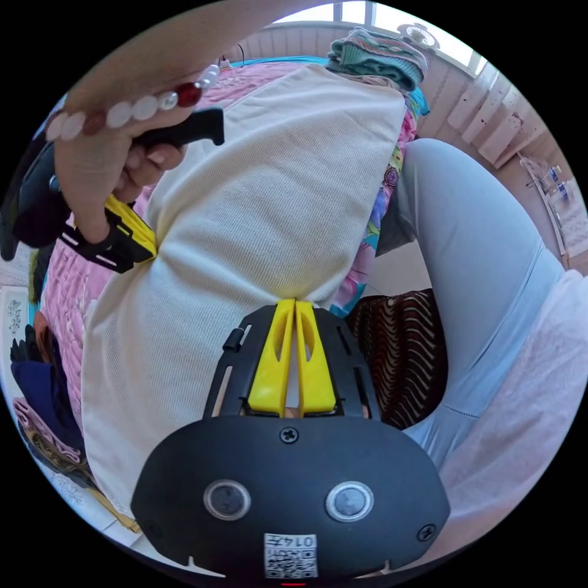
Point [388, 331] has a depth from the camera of 25.6 centimetres.
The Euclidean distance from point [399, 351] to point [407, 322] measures 4.7 centimetres.
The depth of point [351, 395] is 6.3 centimetres.
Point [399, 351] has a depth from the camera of 22.4 centimetres.
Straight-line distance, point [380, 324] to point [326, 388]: 25.7 centimetres.
